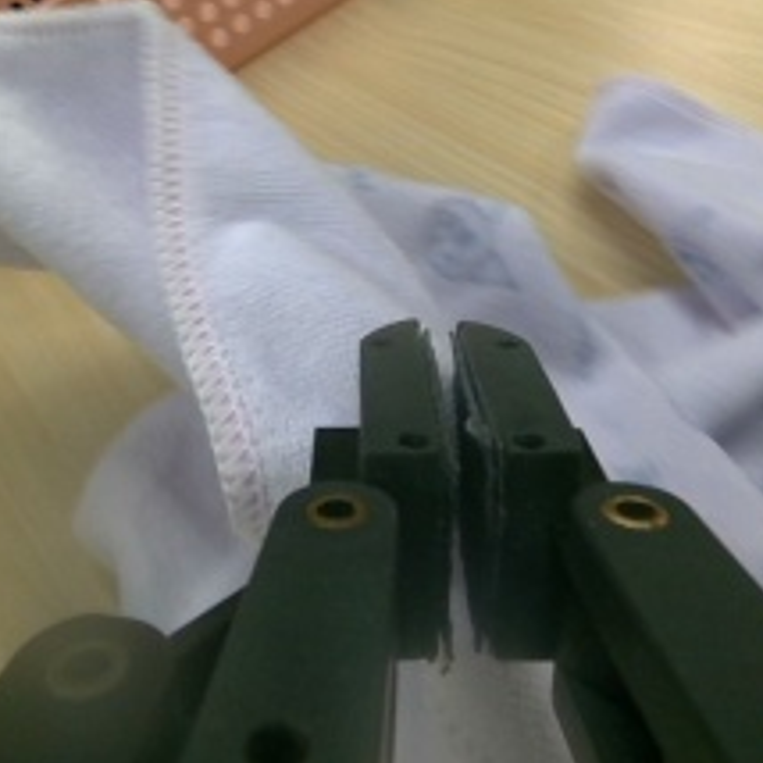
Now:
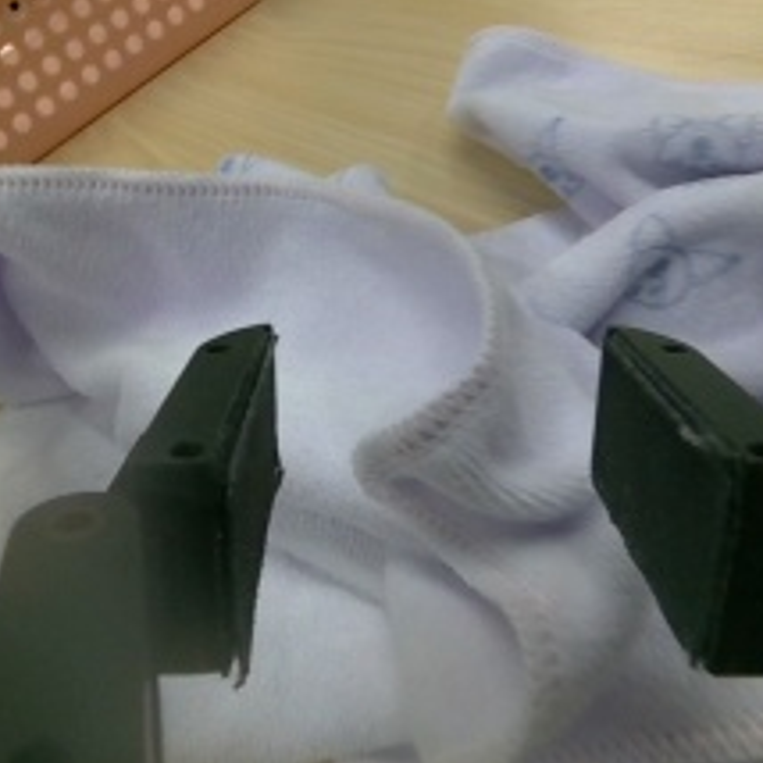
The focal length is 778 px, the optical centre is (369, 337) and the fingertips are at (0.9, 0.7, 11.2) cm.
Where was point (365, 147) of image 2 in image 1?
[480, 177]
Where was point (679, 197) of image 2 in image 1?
out of view
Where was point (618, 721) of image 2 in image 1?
out of view
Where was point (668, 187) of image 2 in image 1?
out of view
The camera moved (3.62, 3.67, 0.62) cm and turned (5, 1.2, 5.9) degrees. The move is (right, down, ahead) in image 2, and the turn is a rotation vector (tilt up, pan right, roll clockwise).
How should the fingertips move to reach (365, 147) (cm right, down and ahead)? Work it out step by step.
Match in image 1: (480, 177)
Lens distortion: small
With the camera's turn undone = (480, 177) rotated by (-5, -1.2, -5.9) degrees = (449, 237)
Parallax in y = 237 - 147 = 90 px
Pixels from centre = 237 - 337 = -100 px
Depth = (focal length * move down - pixels from centre * move ahead) / parallax = (778 * 3.67 - (-100) * 0.62) / 90 = (2855.26 - (-62)) / 90 = 2917.26 / 90 = 32.4 cm
Right of the camera = (x - centre x) * depth / focal length = (365 - 369) * 32.4 / 778 = -0.2 cm
Down from the camera = (y - centre y) * depth / focal length = (147 - 337) * 32.4 / 778 = -7.9 cm
From the fingertips = (right, down, depth) - fingertips = (-0.2, -7.9, 32.4) - (0.9, 0.7, 11.2) = (-1.1, -8.6, 21.2) cm
If I closed now, would that point be between the fingertips? no
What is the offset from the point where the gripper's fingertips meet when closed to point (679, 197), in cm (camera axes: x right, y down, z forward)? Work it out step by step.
Match in image 1: out of view, so can't triangulate
Estimated depth: about 19.7 cm
Right of the camera = (x - centre x) * depth / focal length = (679 - 369) * 19.7 / 778 = 7.8 cm
Down from the camera = (y - centre y) * depth / focal length = (197 - 337) * 19.7 / 778 = -3.5 cm
From the fingertips = (right, down, depth) - fingertips = (7.8, -3.5, 19.7) - (0.9, 0.7, 11.2) = (6.9, -4.2, 8.5) cm
If I closed now, would that point be between the fingertips? no
